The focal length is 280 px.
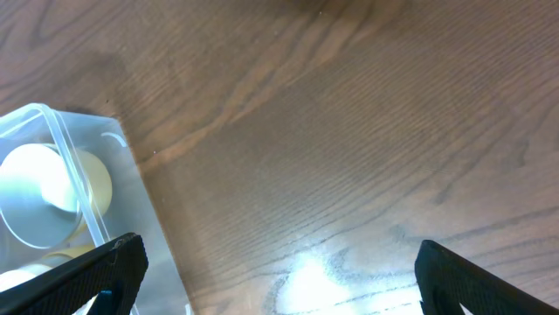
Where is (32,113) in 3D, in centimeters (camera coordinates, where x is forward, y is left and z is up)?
(26.6, 23.1, 4.1)

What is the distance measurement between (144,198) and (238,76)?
0.630 feet

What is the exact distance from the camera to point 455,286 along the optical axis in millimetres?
74

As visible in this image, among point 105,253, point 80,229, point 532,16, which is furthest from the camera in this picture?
point 80,229

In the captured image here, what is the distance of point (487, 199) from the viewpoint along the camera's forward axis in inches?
10.49

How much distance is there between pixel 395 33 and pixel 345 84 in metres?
0.066

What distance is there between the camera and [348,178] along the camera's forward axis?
0.297 meters

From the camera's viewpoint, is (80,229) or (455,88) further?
(80,229)

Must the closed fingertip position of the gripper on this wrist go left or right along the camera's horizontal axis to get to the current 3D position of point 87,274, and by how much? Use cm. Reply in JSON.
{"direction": "left", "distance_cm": 4.9}

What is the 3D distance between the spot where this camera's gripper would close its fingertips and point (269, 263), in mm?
250

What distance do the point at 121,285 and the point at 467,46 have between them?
31.5cm

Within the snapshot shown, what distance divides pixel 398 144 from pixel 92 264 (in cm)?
27.1

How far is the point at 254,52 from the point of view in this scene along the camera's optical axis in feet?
1.011

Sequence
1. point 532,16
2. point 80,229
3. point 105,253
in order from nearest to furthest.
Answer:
point 105,253
point 532,16
point 80,229

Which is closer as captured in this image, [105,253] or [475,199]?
[105,253]

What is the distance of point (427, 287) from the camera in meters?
0.088

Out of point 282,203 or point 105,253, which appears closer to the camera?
point 105,253

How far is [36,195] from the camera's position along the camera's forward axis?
1.094 ft

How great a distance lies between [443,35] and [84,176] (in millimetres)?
360

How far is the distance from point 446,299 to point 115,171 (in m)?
0.359

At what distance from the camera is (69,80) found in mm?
372

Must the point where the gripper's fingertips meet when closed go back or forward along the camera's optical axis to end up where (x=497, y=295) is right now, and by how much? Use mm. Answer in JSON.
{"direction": "back", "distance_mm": 34}

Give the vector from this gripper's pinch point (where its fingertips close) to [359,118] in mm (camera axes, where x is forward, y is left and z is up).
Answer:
(193, -84, 73)

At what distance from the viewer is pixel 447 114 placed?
10.55 inches

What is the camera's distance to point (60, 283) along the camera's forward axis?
66mm

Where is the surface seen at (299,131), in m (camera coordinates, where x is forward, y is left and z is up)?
(0.305, -0.024, 0.026)

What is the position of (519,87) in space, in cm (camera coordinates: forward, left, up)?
(25.2, -21.7, 6.2)
